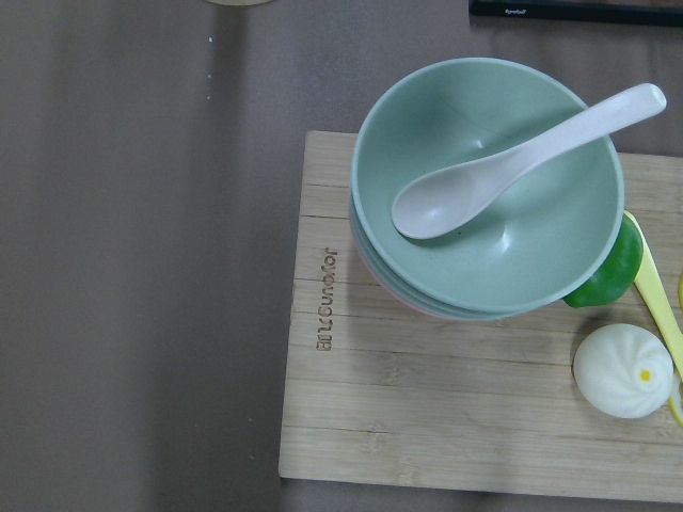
* **the surface at (440, 31) distance from lens:** 385 millimetres
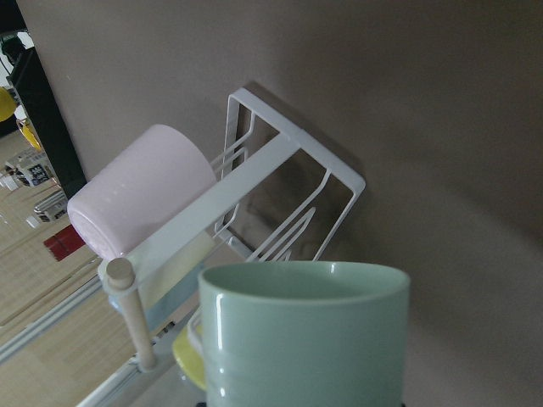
* **the surface at (310, 103) distance from lens:** 286 millimetres
